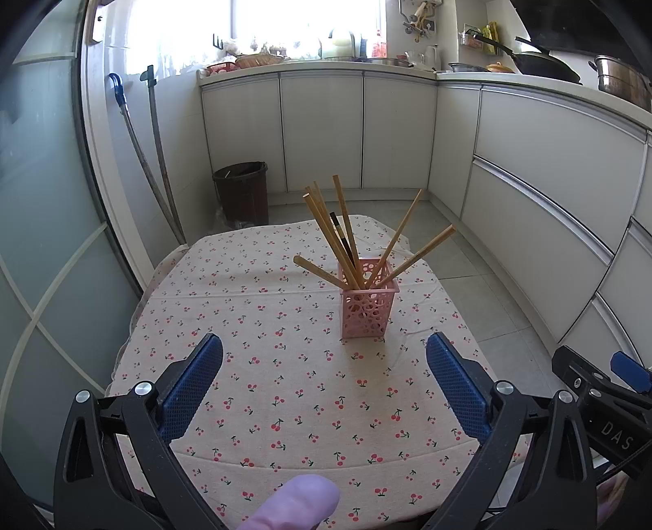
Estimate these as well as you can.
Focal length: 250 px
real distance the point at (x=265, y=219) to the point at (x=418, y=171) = 88.5 cm
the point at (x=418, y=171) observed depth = 129.9 cm
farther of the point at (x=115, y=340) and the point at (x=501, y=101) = the point at (x=501, y=101)
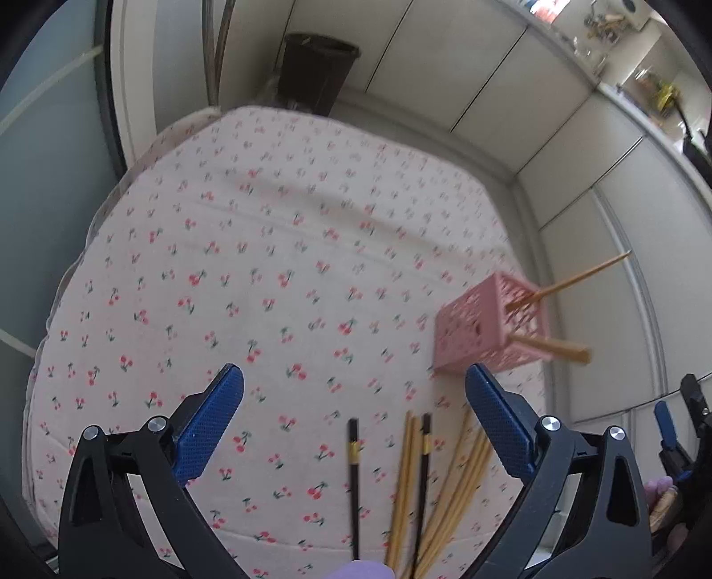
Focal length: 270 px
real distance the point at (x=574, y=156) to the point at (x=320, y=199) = 109.6 cm
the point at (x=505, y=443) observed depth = 6.7 cm
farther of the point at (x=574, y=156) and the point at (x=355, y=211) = the point at (x=574, y=156)
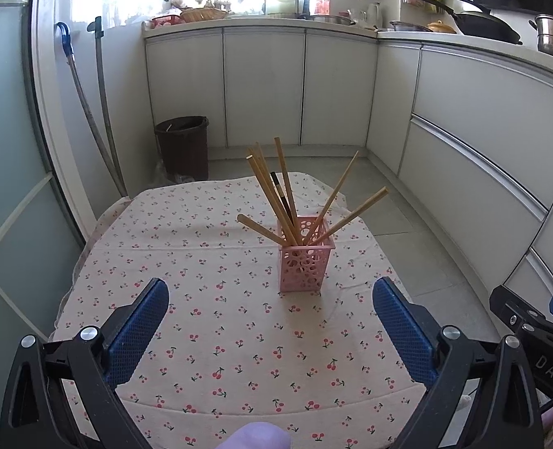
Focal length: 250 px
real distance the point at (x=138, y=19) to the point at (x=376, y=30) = 126.8 cm
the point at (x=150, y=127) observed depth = 113.0 cm
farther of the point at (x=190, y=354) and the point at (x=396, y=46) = the point at (x=396, y=46)
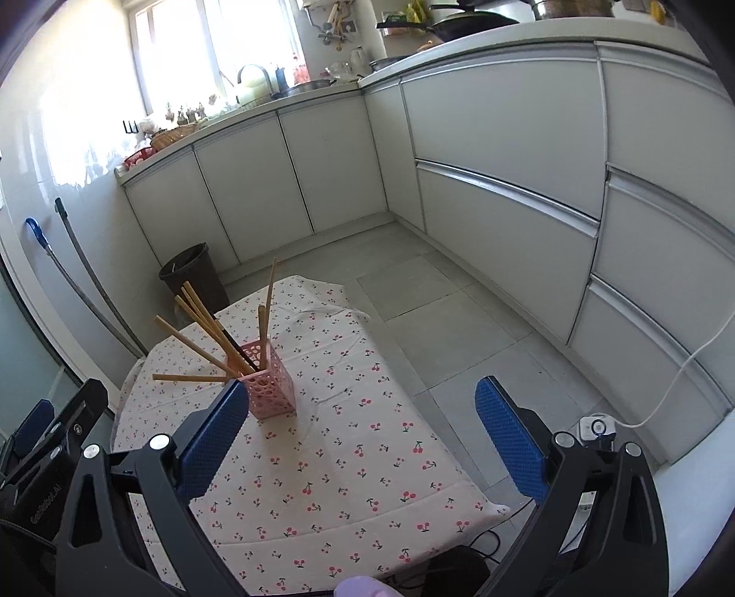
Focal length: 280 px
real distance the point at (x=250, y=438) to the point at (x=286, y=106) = 124.8 cm
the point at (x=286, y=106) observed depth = 99.4 cm
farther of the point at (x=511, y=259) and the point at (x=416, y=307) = the point at (x=416, y=307)
